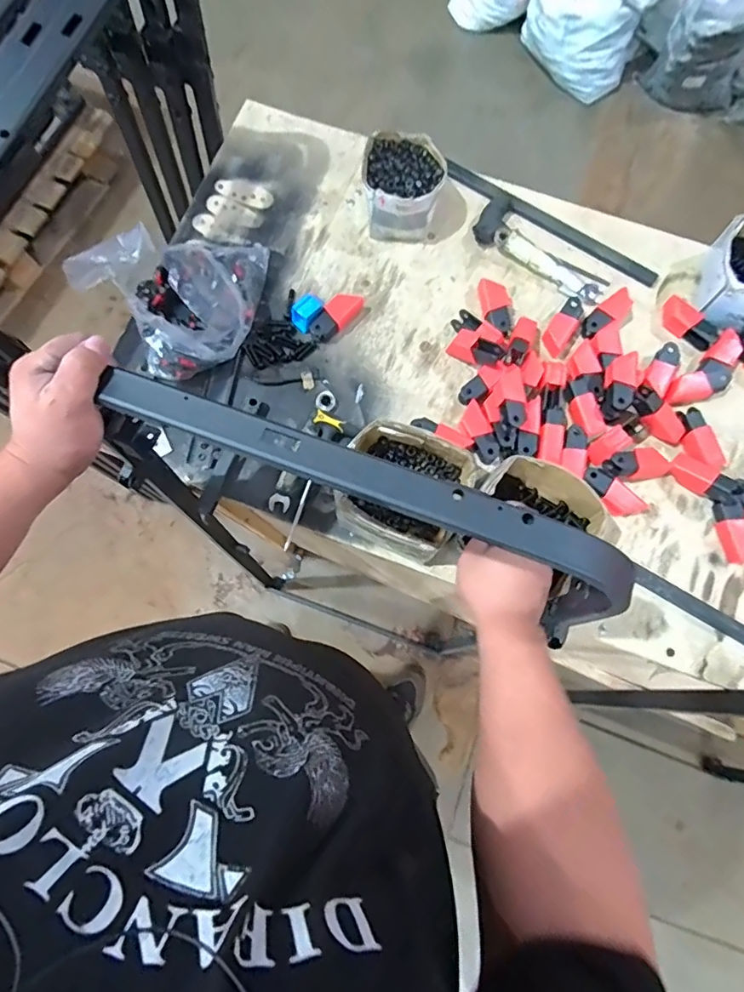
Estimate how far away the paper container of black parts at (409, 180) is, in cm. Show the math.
Endpoints: (400, 133), (400, 242)
Physical size ≈ 15.8 cm
Size in the image = 242 - 133 = 109 px
Focal length ≈ 520 px
Distance from the camera = focal length * physical size / size in the image = 520 * 15.8 / 109 = 75.4 cm
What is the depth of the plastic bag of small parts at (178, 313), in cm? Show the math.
Endpoints: (63, 268), (268, 268)
Physical size ≈ 27.7 cm
Size in the image = 268 - 63 = 205 px
Distance from the camera = focal length * physical size / size in the image = 520 * 27.7 / 205 = 70.3 cm
